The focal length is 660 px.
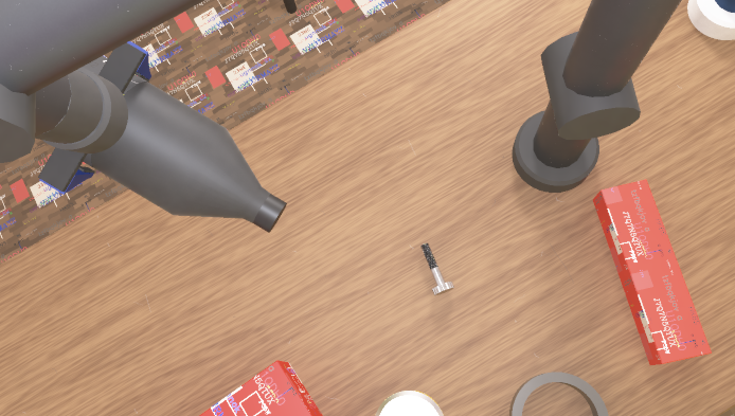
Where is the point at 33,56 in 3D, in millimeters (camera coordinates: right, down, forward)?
(-149, -67, 285)

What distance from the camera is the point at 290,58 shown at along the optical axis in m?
1.70

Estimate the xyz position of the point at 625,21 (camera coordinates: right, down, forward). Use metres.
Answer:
(0.174, -0.126, 0.451)

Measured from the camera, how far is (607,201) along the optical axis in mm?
718

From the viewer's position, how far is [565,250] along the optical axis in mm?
748

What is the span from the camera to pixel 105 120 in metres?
0.45

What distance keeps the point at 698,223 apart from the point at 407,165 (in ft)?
1.08

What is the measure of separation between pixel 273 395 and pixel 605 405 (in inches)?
13.25

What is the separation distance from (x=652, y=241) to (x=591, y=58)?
274 mm

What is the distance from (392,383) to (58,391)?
0.39m

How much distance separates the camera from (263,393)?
2.211 feet

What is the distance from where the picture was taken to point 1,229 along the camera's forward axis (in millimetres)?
1646

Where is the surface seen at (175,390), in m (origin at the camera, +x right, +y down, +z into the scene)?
(-0.220, 0.208, 0.745)

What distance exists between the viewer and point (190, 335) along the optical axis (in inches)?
29.91

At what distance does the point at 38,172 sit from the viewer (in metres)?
1.68

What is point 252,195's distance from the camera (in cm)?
55.0
